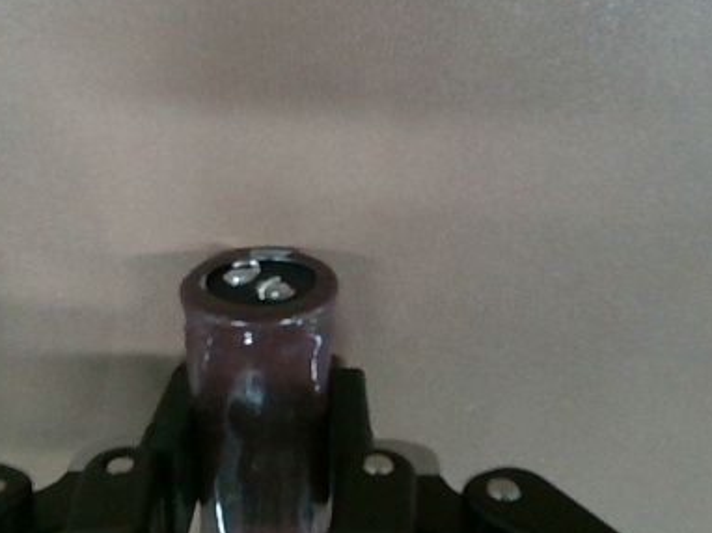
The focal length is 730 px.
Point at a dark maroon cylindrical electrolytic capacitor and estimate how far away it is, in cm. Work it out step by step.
Pixel: (256, 427)
Endpoints: (198, 418), (325, 418)
Span in the image = 325 - 198 = 127 px
Actual span ≈ 2.4 cm
Distance = focal length · actual span / span in the image = 730 · 2.4 / 127 = 13.8 cm
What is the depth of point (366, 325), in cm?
15.8
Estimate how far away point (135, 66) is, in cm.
13.8
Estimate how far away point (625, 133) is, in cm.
15.0
